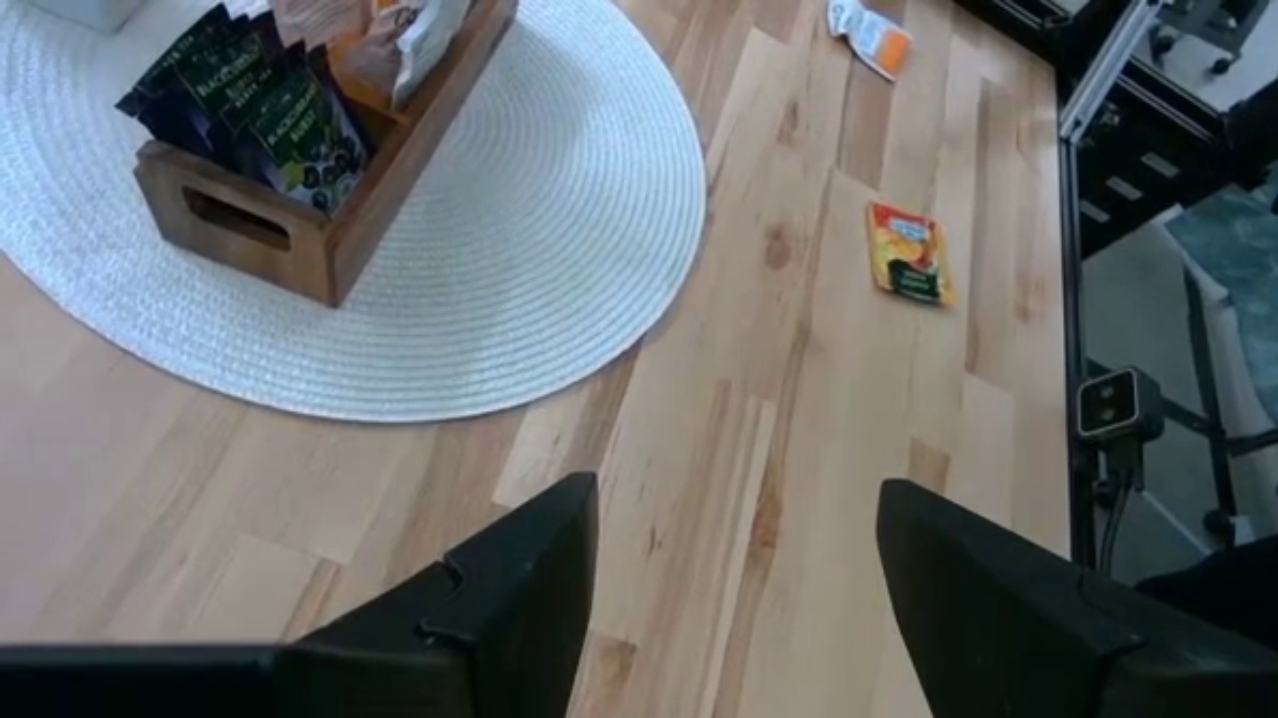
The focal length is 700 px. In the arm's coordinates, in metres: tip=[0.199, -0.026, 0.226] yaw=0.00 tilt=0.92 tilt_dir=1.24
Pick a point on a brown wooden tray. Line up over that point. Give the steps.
Brown wooden tray: pixel (226, 217)
Where the gripper would land: (505, 676)
Gap right in the image ≈ -0.146 m
Gap up in the image ≈ 0.165 m
Image right, in the arm's axes = (cos(yaw), sin(yaw)) = (cos(0.00), sin(0.00)) = (1.000, 0.000)
Image up, in the arm's axes = (-sin(yaw), cos(yaw)) = (0.000, 1.000)
Move = gap right × image right + gap up × image up = -0.146 × (1.000, 0.000) + 0.165 × (0.000, 1.000) = (-0.146, 0.165) m
New position = tip + move = (0.199, -0.026) + (-0.146, 0.165) = (0.053, 0.139) m
Length of the move = √((-0.146)² + 0.165²) = 0.220 m
Lined up already (within 0.02 m)? 0.220 ≥ 0.02, so no
